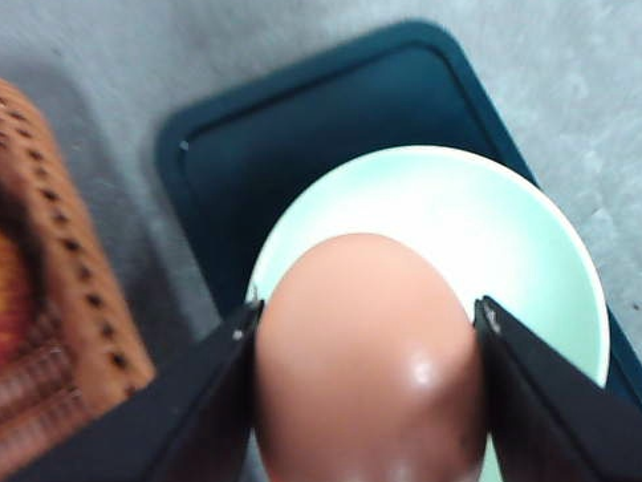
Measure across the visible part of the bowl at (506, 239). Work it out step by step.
Real size ≈ 12.5 cm
Edges: (286, 211), (600, 285)
Size in pixels = √((600 − 286)² + (285 − 211)²) = 323 px
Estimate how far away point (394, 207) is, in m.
0.267
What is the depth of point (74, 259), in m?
0.213
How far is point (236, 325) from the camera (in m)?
0.112
